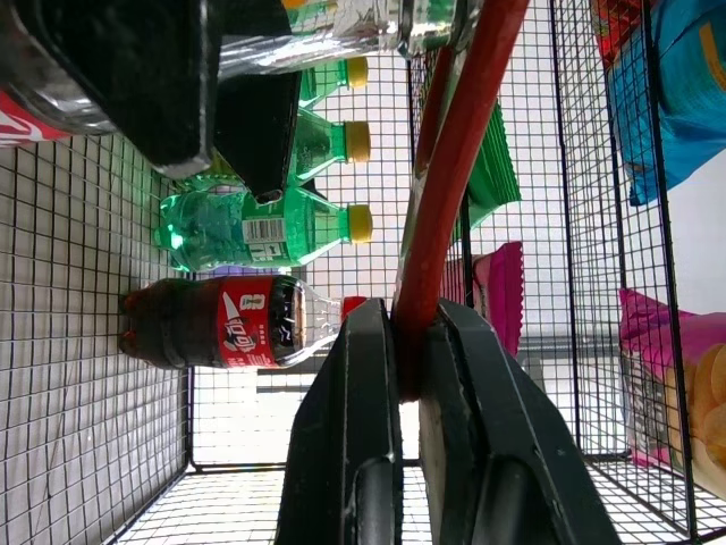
What's the range from the camera to the surface at [170, 274]?
(1) 8.8cm (2) 37.4cm (3) 18.2cm
Answer: 2
If you stretched a string from the surface at [321, 131] straight to the surface at [87, 444], how long would it be?
(1) 53.7cm (2) 25.6cm (3) 12.2cm (4) 112.5cm
Answer: 2
What's the distance from my viewpoint to the surface at [110, 154]?
(1) 28.3cm (2) 14.9cm
Answer: 1
How far does the surface at [312, 130] lie from the point of view of this shot?
(1) 64.2cm (2) 18.0cm (3) 34.0cm
Answer: 3
The surface at [321, 131] or the surface at [26, 287], farther from camera?
(1) the surface at [321, 131] (2) the surface at [26, 287]
Answer: 1
Estimate the distance from the camera to the surface at [60, 497].
(1) 21.8cm (2) 11.6cm (3) 6.1cm (4) 3.3cm
Answer: 1
For this image, determine the depth of the surface at [87, 444].
(1) 24.7cm (2) 14.7cm
Answer: 1
How far do you reckon the surface at [60, 497] is from the surface at [110, 154]?
(1) 19.7cm (2) 5.1cm (3) 10.1cm
Answer: 1
